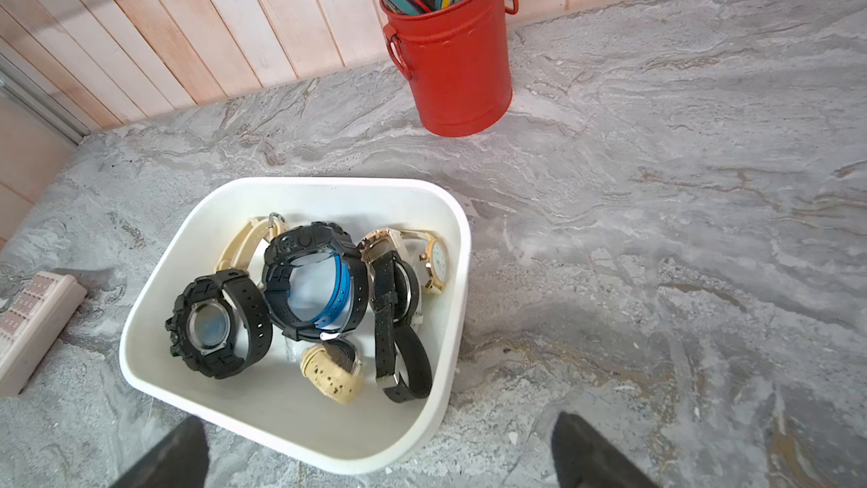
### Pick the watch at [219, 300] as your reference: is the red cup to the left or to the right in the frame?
right

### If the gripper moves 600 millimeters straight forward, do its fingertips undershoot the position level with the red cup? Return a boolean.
false

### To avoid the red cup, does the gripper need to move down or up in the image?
down

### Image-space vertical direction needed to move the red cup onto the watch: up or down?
down

